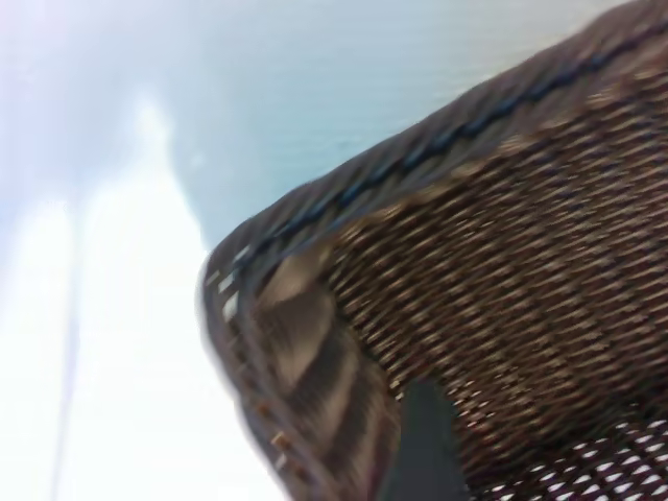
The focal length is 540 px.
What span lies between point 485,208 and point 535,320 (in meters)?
0.057

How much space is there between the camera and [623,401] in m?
0.249

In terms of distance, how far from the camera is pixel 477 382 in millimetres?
247

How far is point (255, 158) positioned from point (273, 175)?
0.011 metres

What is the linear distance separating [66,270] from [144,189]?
0.050 metres

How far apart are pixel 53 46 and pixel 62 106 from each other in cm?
2.3

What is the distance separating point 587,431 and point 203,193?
20.4 cm

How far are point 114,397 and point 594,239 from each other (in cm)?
22.3

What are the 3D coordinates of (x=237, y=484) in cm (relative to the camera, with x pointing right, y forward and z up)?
(-4.8, 25.3, -11.5)

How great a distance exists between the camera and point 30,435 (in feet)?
0.804

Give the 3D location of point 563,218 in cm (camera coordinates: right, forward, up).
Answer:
(9.6, 23.4, 0.8)

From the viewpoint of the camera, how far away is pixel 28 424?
0.244 m

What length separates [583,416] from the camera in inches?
9.84

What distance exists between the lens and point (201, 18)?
0.215 metres

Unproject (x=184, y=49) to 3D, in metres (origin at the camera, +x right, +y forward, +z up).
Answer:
(-0.062, 0.216, 0.075)

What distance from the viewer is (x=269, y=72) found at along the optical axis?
0.219 meters

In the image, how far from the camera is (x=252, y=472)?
0.825 ft

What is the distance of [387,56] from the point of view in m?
0.222
